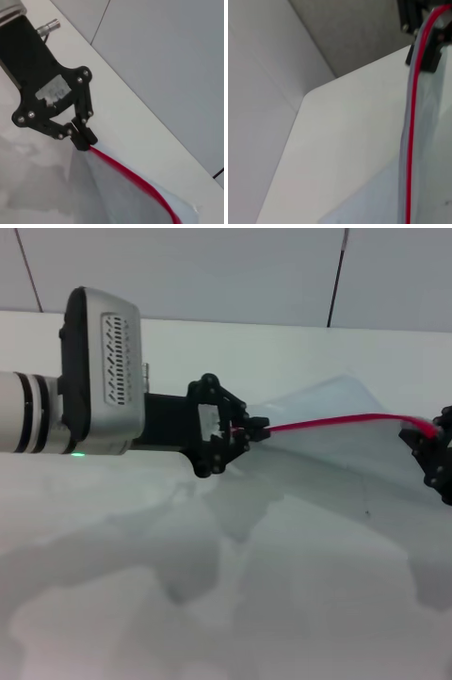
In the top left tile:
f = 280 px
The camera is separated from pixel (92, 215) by 34.2 cm.
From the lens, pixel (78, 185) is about 36.1 cm away.
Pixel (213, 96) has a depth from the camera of 45.0 cm.
